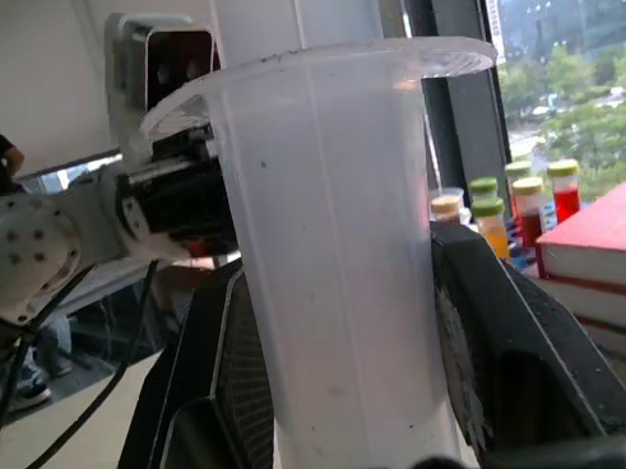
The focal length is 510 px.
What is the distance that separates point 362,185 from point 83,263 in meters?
0.23

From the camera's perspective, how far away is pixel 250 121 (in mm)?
75

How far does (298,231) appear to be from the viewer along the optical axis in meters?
0.08

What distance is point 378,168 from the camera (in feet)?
0.25

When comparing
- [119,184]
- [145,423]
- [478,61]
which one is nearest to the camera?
[145,423]

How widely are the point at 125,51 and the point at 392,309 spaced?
0.609 feet

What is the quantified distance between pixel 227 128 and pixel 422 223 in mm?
35

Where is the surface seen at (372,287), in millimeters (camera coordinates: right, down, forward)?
(9, 8, 79)

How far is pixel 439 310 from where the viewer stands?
0.286 feet

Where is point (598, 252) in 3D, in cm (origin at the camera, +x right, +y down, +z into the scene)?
(21.5, 1.4, 38.3)

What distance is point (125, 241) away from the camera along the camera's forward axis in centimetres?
26.2

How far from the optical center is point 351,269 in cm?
7.8

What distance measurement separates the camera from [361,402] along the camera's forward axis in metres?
0.09

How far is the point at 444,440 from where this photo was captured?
0.296 ft

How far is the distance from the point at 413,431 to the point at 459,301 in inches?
1.06

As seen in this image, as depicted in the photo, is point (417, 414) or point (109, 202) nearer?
point (417, 414)

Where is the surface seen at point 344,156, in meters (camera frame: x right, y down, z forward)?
(0.005, -0.011, 0.074)

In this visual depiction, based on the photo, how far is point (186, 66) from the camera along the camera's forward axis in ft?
0.76

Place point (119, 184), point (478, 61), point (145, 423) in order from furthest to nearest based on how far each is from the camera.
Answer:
point (119, 184) → point (478, 61) → point (145, 423)

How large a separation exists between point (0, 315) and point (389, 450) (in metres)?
0.24

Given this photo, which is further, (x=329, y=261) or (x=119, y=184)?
(x=119, y=184)

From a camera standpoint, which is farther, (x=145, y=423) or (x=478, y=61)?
(x=478, y=61)
